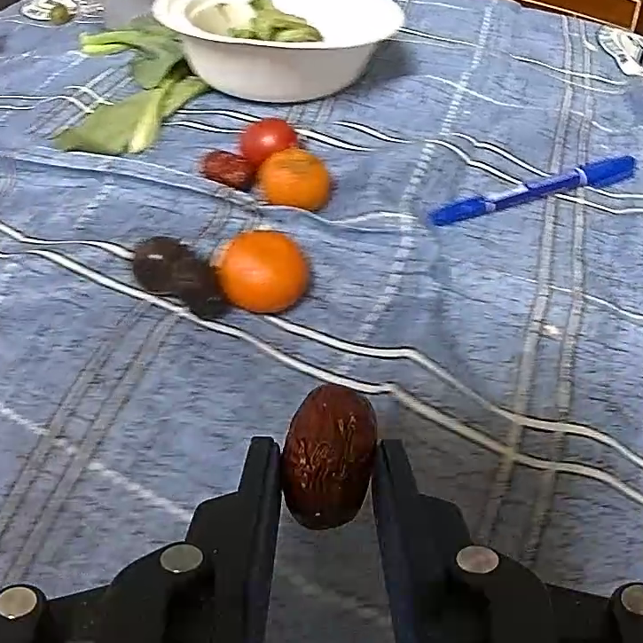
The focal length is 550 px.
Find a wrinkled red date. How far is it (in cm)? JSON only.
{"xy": [329, 466], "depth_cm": 10.9}
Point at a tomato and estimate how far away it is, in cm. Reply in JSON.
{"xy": [267, 138], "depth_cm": 25.3}
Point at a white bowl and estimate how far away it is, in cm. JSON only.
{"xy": [280, 61], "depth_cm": 26.7}
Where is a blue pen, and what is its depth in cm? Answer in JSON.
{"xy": [533, 190], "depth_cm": 24.9}
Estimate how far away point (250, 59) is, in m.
0.267
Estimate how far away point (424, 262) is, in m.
0.215
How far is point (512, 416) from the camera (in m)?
0.177
